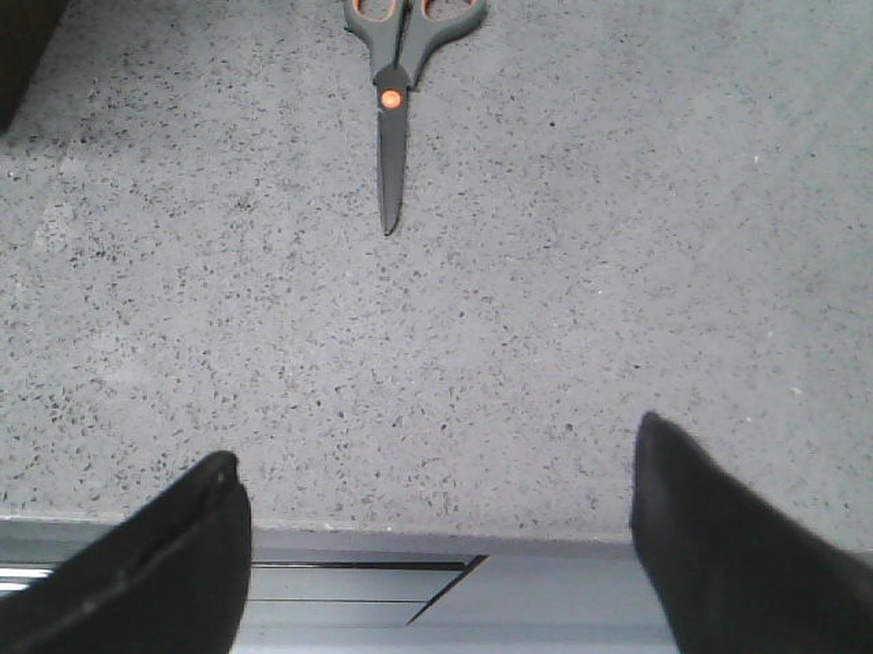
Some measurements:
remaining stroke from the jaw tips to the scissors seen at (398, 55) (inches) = 11.7
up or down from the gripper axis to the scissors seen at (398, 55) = up
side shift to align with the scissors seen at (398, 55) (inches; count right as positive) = -0.9
